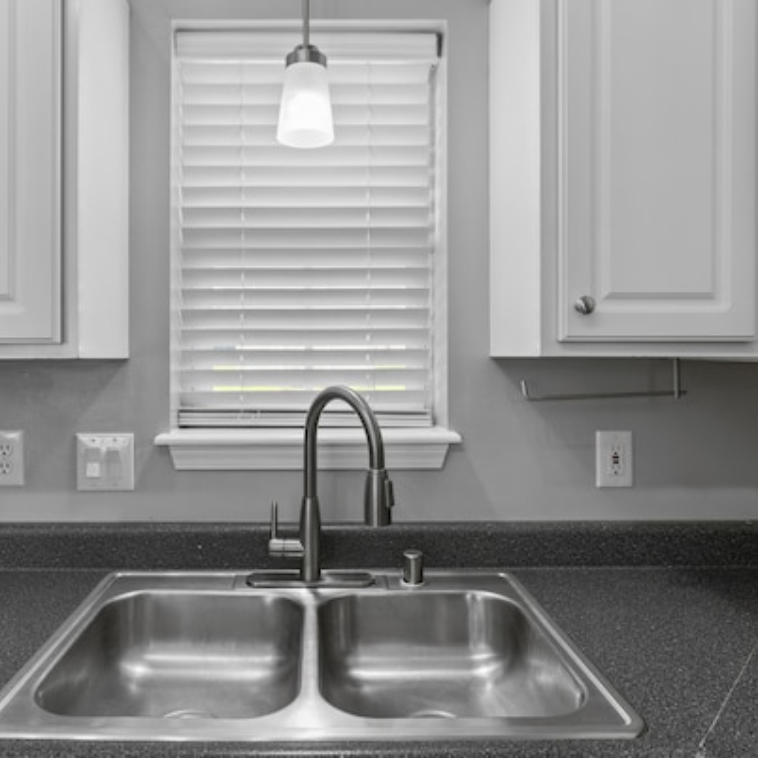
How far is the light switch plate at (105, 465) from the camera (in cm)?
143.8
